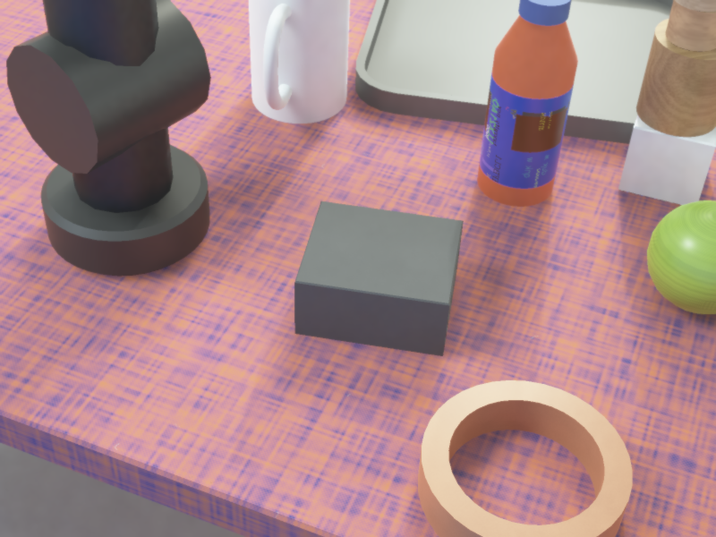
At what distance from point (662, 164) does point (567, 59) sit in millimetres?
107

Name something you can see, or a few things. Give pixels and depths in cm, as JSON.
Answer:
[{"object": "box", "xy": [378, 277], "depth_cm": 59.6}, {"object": "mug", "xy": [301, 58], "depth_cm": 73.8}]

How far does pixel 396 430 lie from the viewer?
0.57 metres

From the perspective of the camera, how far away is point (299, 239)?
2.234 feet

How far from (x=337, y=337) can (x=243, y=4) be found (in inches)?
15.46

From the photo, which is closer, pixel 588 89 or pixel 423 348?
pixel 423 348

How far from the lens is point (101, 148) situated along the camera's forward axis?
57.8 cm

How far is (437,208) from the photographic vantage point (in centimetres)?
70.8

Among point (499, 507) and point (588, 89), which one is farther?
point (588, 89)

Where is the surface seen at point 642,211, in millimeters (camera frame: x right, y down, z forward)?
(187, -37, 714)

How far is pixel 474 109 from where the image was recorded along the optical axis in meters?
0.77

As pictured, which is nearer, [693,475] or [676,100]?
[693,475]

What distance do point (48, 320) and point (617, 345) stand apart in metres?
0.33

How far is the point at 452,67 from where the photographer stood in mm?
831

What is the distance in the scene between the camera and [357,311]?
59.8 centimetres

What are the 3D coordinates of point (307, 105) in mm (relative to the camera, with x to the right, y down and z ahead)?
(-36, -115, 764)

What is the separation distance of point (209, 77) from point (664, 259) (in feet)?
0.92

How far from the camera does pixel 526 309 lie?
641mm
